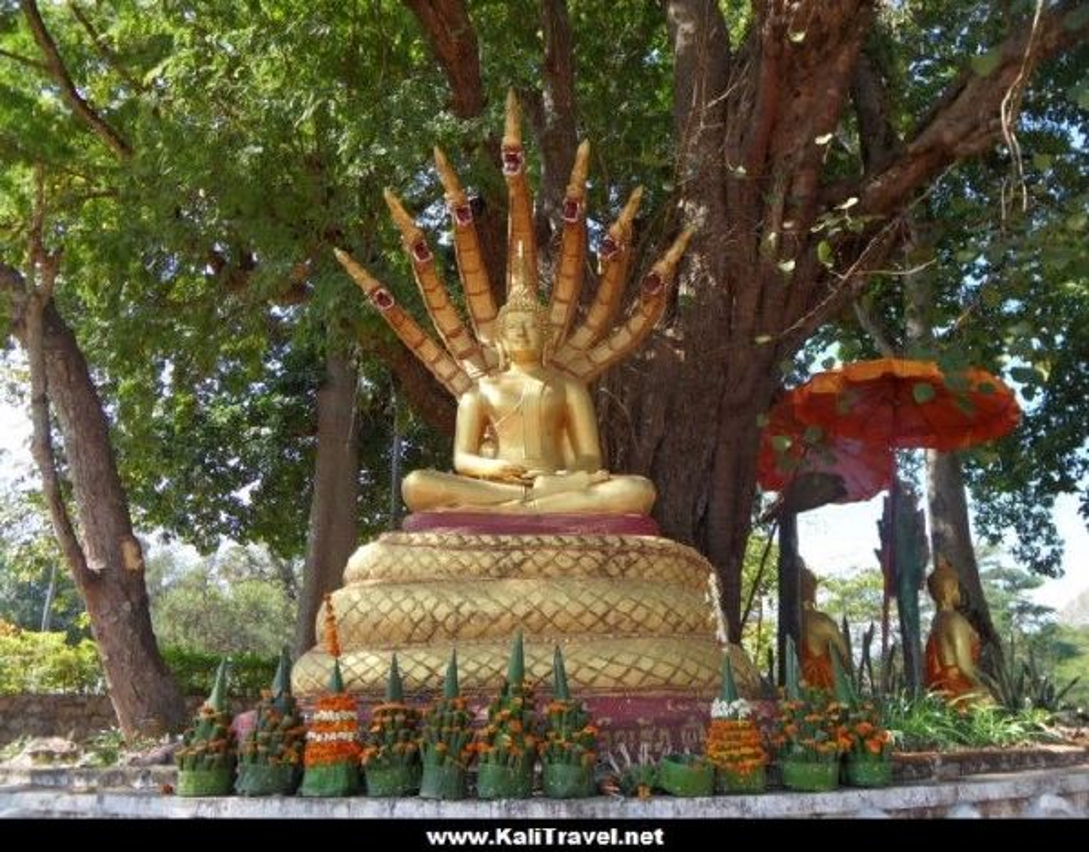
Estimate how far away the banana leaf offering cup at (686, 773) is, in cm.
405.9
